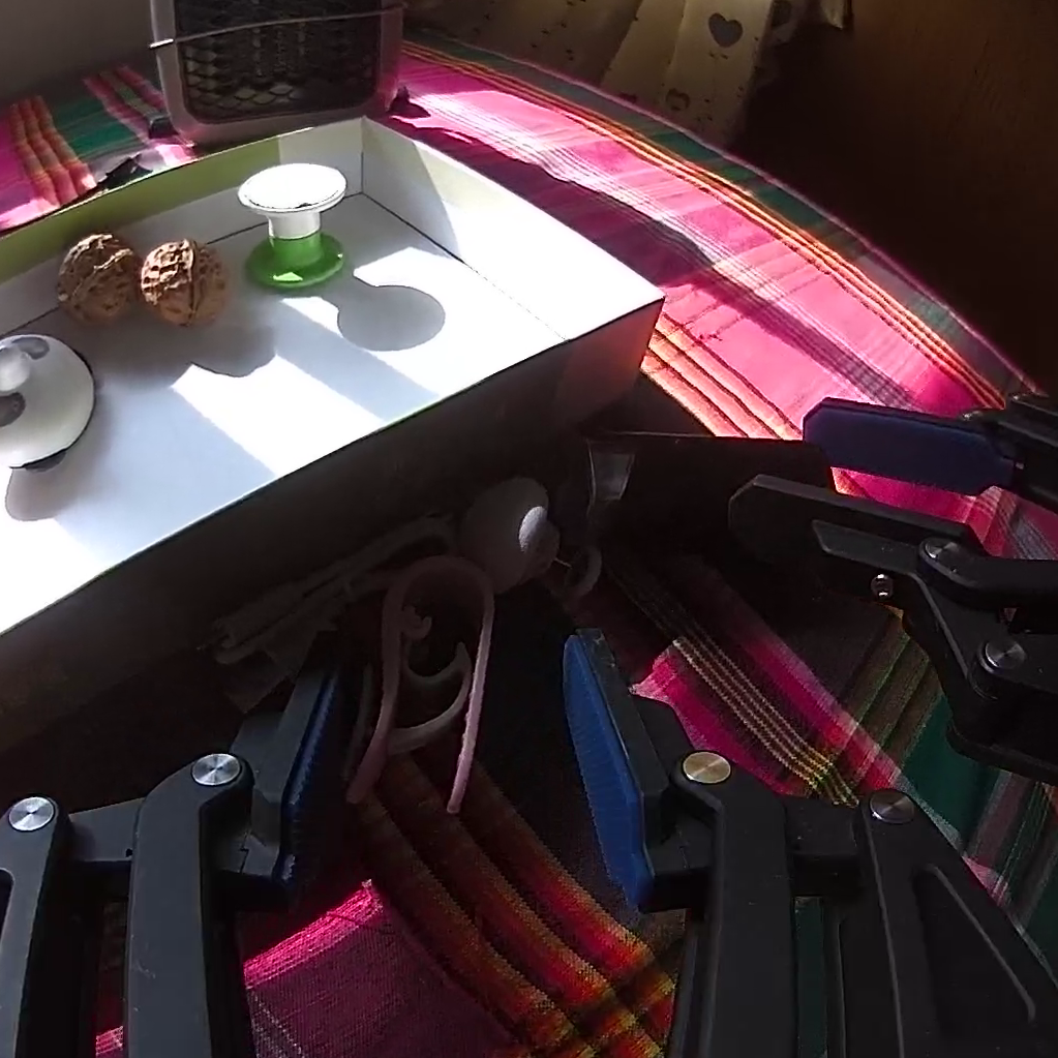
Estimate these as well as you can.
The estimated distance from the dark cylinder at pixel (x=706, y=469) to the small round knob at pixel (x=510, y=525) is 4.6 cm.
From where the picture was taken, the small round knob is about 13.0 cm away.
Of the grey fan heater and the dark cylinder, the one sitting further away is the grey fan heater.
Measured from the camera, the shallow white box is 13.6 cm away.
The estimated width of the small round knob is 2.0 cm.
